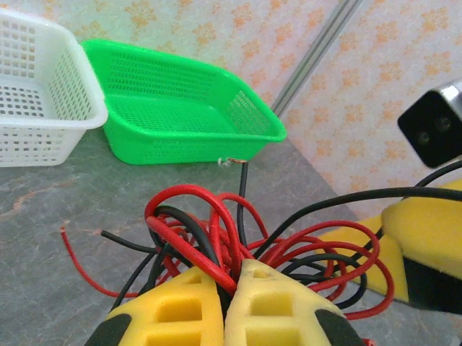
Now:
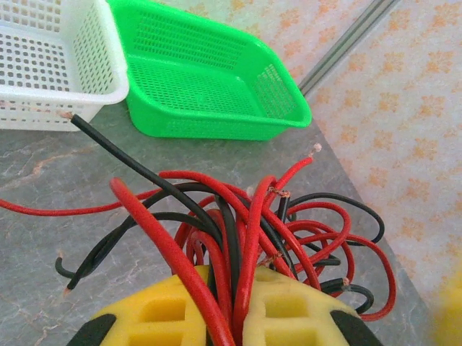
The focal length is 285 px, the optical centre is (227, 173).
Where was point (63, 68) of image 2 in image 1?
[40, 109]
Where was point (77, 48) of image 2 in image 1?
[53, 89]
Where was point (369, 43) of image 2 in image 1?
[326, 64]
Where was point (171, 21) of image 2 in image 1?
[142, 60]
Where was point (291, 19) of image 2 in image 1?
[253, 49]
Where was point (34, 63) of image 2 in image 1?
[10, 106]
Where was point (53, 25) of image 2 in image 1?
[28, 71]
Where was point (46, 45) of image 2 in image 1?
[21, 90]
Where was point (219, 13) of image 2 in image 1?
[186, 49]
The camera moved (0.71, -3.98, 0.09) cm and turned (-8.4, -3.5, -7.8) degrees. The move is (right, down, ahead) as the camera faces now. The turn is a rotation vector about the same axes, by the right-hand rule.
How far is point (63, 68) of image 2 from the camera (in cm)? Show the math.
Match in image 1: (40, 109)
Lens distortion: small
With the camera's turn undone = (40, 109) rotated by (8.4, 3.5, 7.8) degrees = (69, 42)
Disparity in y = 42 - 68 = -26 px
Pixels from centre = 42 - 173 = -131 px
Depth = (focal length * move down - pixels from centre * move ahead) / disparity = (285 * (-3.98) - (-131) * 0.09) / (-26) = (-1134.3 - (-11.79)) / (-26) = -1122.51 / (-26) = 43.2 cm
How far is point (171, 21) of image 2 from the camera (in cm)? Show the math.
Match in image 1: (142, 60)
Lens distortion: small
With the camera's turn undone = (142, 60) rotated by (8.4, 3.5, 7.8) degrees = (175, 0)
Disparity in y = 0 - 21 = -21 px
Pixels from centre = 0 - 173 = -173 px
Depth = (focal length * move down - pixels from centre * move ahead) / disparity = (285 * (-3.98) - (-173) * 0.09) / (-21) = (-1134.3 - (-15.57)) / (-21) = -1118.73 / (-21) = 53.3 cm
